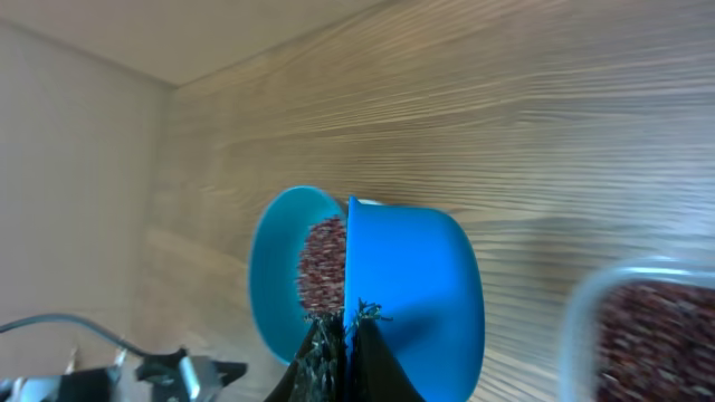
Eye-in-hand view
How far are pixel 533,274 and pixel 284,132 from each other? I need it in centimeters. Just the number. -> 41.4
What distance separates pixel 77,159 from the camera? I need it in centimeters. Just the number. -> 84.8
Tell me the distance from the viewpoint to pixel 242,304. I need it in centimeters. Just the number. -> 58.1
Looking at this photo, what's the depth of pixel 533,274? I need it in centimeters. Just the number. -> 29.4
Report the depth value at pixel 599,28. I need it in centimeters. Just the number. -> 28.7
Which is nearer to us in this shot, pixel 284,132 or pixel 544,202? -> pixel 544,202
